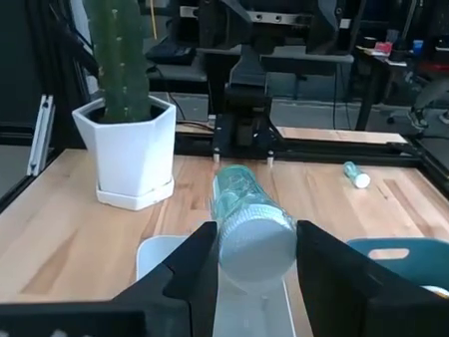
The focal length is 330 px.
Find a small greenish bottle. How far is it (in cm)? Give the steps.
Location: (257, 232)
Edge pixels: (218, 233), (293, 221)
Size in the image = √((293 − 218)² + (233 − 221)²) = 76 px
Actual size ≈ 2.4 cm
Depth = focal length × actual size ÷ size in the image = 330 × 2.4 ÷ 76 = 10.4 cm
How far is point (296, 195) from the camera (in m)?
0.552
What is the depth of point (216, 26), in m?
0.301
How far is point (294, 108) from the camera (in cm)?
347.6
